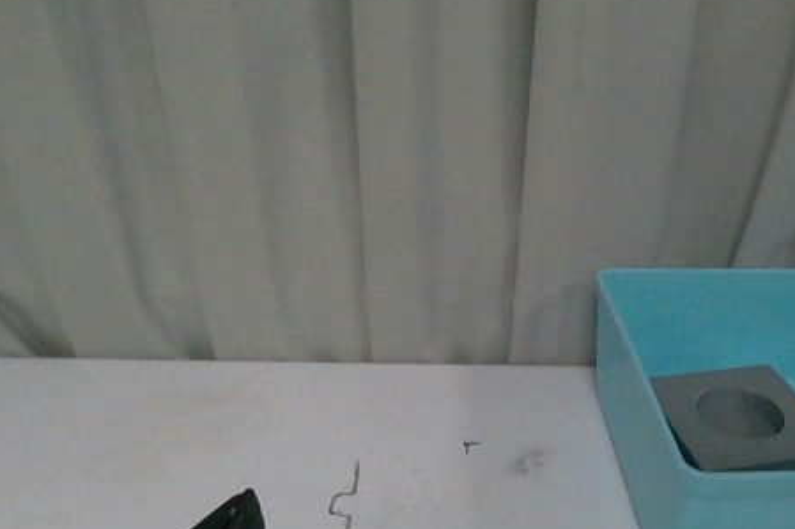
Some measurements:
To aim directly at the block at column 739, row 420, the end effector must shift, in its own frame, down.
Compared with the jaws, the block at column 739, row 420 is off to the right.
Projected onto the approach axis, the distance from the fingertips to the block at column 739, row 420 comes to 10.6 inches.
